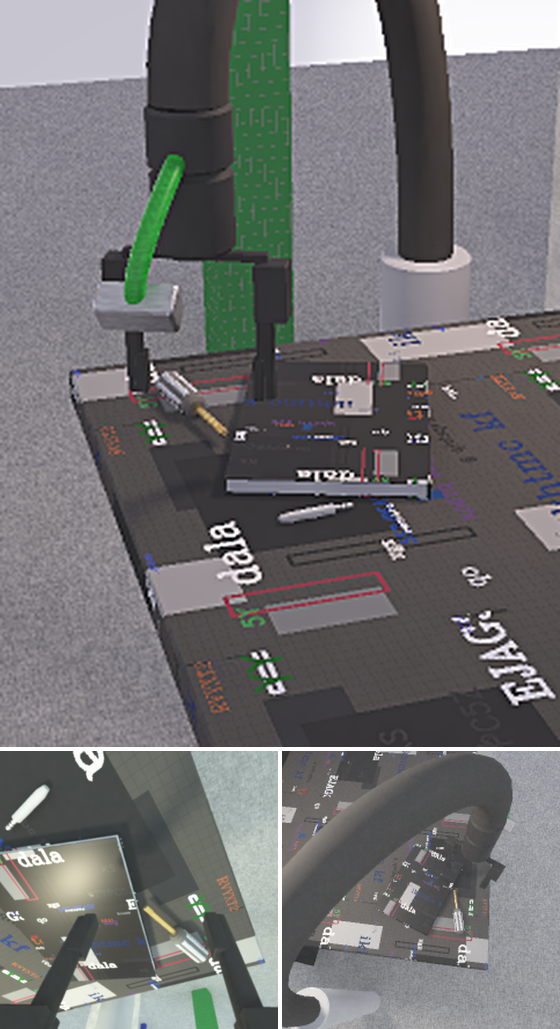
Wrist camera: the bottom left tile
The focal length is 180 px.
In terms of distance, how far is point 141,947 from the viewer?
0.223 meters

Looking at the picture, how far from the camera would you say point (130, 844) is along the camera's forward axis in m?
0.158

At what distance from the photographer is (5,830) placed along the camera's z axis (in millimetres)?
164

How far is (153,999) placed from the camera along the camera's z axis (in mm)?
1838

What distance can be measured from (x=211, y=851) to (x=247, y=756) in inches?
28.81

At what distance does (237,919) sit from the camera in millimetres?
197

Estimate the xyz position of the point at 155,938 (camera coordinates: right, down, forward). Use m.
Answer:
(0.022, 0.063, 0.230)

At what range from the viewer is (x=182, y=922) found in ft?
0.684

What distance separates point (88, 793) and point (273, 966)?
178.0cm

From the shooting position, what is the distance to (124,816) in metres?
0.145

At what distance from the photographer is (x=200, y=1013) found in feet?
4.895

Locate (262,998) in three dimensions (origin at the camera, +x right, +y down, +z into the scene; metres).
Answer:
(1.217, 1.068, 1.654)

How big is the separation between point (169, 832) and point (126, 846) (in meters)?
0.040

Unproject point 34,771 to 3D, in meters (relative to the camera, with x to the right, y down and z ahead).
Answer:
(-0.074, -0.085, 0.134)

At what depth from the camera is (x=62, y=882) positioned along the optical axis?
0.573ft
